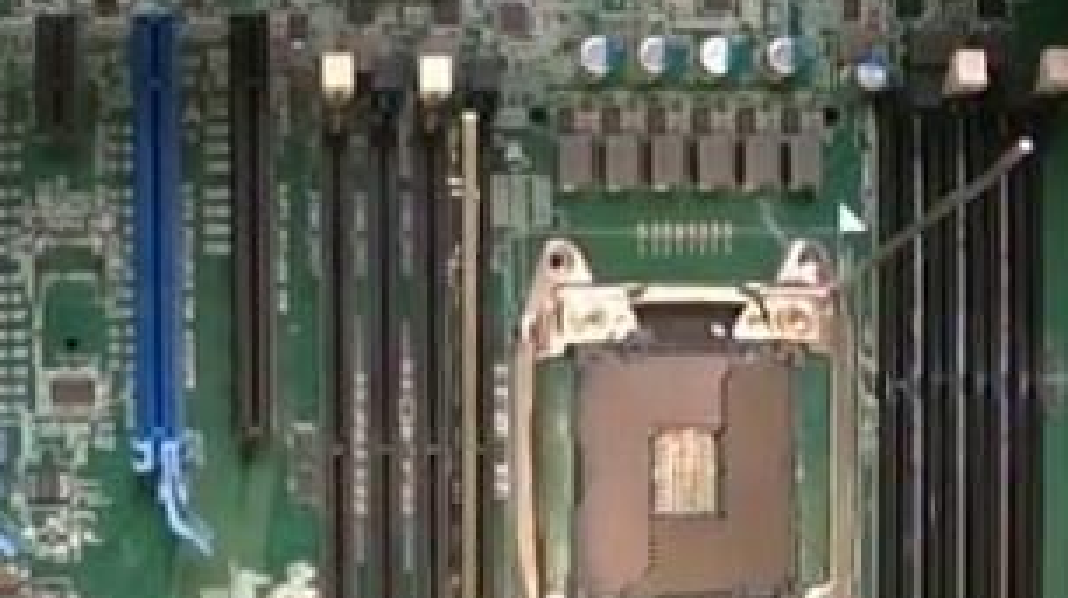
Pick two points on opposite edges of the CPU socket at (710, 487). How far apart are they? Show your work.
True size ≈ 7.7 cm
Edges: (516, 487), (852, 487)
Apparent size = 852 − 516 = 336 px
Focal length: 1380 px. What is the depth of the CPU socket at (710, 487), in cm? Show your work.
Distance = focal length × true size ÷ apparent size = 1380 × 7.7 ÷ 336 = 31.6 cm
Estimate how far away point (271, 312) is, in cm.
30.2
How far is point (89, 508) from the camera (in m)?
0.302
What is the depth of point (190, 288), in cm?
30.2
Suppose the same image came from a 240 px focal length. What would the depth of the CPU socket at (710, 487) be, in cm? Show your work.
Distance = focal length × true size ÷ apparent size = 240 × 7.7 ÷ 336 = 5.5 cm
